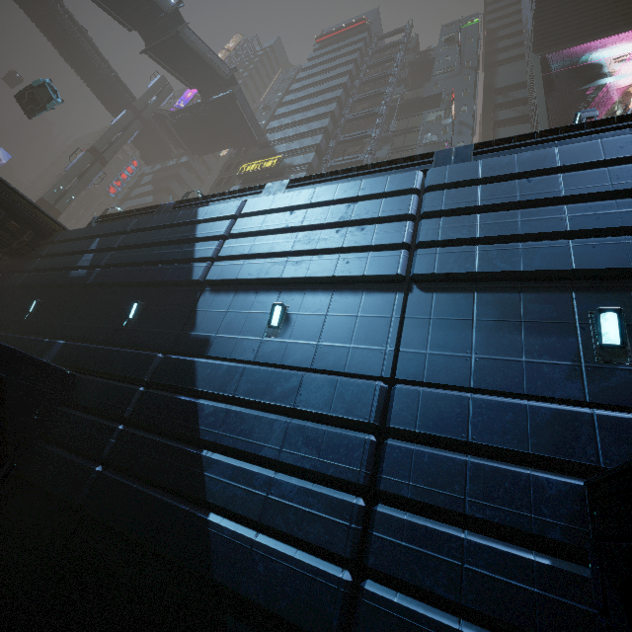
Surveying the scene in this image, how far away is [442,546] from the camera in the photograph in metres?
4.13

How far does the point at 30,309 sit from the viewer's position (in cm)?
1318

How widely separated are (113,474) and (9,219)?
1575 centimetres

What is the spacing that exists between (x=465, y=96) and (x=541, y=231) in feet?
113

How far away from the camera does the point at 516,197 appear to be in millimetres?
6703

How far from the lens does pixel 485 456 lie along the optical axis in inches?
183

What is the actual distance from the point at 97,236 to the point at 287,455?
14465mm

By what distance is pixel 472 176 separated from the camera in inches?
297

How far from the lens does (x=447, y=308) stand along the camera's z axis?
243 inches

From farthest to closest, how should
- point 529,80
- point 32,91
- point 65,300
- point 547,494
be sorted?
point 529,80
point 32,91
point 65,300
point 547,494

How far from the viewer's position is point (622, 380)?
4.54 metres

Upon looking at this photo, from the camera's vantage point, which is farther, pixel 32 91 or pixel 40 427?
pixel 32 91

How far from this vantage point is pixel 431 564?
4086mm

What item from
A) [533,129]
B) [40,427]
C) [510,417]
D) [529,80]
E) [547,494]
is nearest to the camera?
[547,494]

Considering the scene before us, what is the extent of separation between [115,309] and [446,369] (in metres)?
10.6

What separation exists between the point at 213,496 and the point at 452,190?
827 centimetres

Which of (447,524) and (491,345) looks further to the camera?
(491,345)

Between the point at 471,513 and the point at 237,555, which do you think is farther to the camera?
the point at 237,555

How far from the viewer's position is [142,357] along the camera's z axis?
851 centimetres

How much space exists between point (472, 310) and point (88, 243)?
15994 mm

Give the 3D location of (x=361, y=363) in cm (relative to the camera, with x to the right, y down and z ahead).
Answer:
(90, 94, 622)

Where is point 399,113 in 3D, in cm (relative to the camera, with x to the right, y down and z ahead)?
(963, -2342, 3647)

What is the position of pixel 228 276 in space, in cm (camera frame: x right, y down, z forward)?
(-250, -114, 904)
